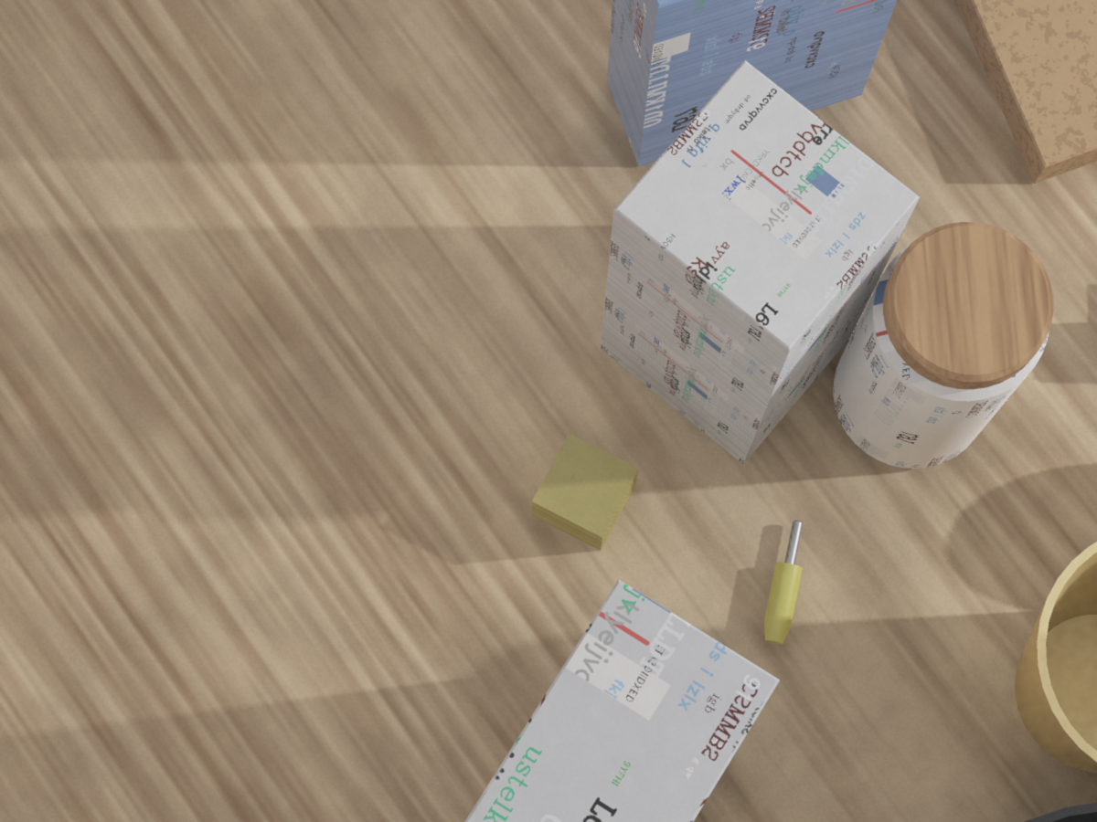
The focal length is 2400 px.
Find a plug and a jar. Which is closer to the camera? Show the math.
Plug: pixel (783, 591), depth ≈ 92.1 cm
Jar: pixel (942, 343), depth ≈ 80.7 cm
Depths: 80.7 < 92.1
Answer: jar
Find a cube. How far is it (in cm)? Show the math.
Pixel: (584, 491)
Opposite edges: (563, 530), (605, 451)
Size in pixels = √((605 − 563)² + (530 − 451)²) = 89 px
True size ≈ 3.5 cm
Depth = focal length × true size ÷ size in pixels = 2400 × 3.5 ÷ 89 = 94.4 cm
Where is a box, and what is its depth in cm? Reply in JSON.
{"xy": [747, 259], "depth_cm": 77.1}
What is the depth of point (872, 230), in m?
0.773
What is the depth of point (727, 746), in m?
0.713
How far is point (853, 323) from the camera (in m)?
0.916
